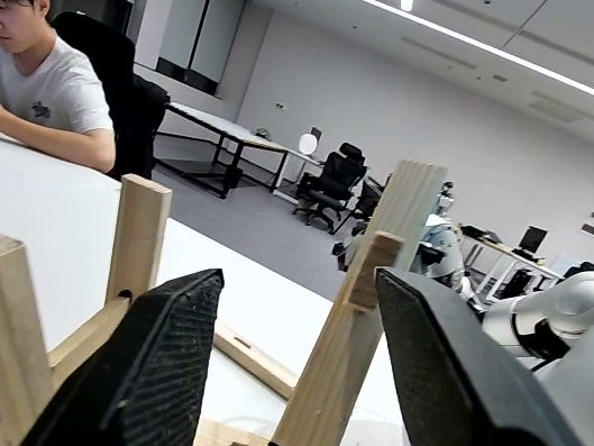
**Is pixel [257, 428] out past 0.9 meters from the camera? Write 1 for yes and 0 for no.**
0

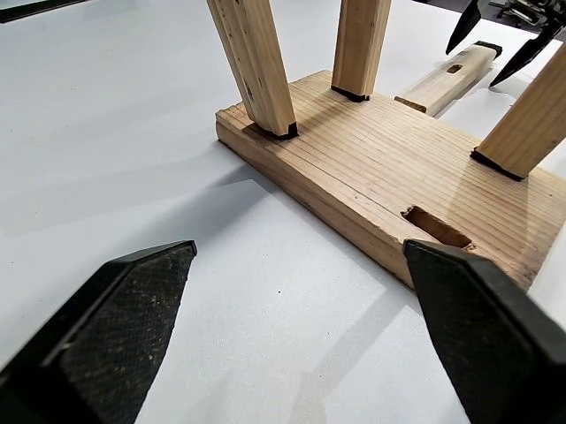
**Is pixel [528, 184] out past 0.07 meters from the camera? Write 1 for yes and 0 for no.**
1

